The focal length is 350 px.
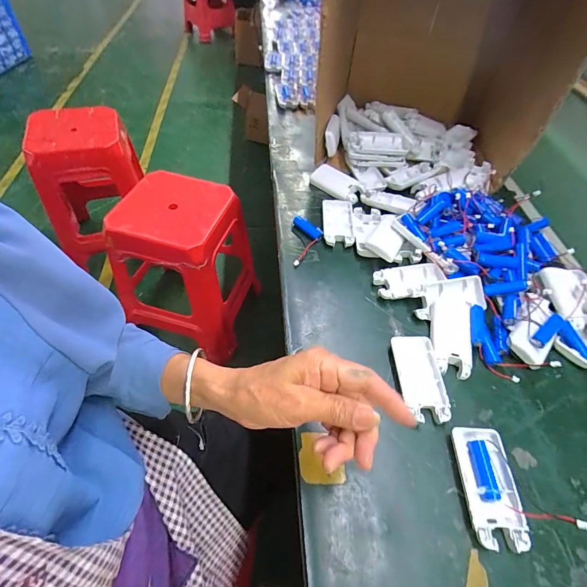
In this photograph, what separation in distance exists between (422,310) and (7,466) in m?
0.391

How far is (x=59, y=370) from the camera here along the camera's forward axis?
0.818ft

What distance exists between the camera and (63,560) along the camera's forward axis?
0.225 meters

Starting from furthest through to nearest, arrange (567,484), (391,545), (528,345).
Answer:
(528,345), (567,484), (391,545)

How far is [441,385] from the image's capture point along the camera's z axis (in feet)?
1.182

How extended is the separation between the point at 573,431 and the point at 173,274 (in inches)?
50.37

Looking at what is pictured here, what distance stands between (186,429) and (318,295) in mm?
260

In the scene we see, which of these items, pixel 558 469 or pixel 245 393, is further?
pixel 558 469

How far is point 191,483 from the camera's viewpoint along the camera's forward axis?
441mm

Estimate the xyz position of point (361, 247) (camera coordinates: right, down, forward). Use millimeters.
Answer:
(94, -63, 476)

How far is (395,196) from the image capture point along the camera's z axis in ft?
1.795

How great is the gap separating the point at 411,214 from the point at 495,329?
7.29 inches

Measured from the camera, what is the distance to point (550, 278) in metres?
0.435

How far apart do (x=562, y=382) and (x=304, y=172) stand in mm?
471

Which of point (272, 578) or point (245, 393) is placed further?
point (272, 578)

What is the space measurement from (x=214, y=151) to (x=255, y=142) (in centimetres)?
26.3

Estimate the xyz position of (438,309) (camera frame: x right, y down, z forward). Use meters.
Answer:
(0.174, 0.020, 0.415)

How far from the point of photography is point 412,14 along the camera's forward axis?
60.2 cm

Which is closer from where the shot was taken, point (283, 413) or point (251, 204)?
point (283, 413)

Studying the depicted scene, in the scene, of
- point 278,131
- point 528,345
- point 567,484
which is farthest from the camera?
point 278,131

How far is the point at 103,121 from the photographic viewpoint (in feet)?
3.750

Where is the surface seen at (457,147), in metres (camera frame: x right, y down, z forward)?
(0.285, -0.253, 0.600)

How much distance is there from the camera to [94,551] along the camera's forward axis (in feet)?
0.815
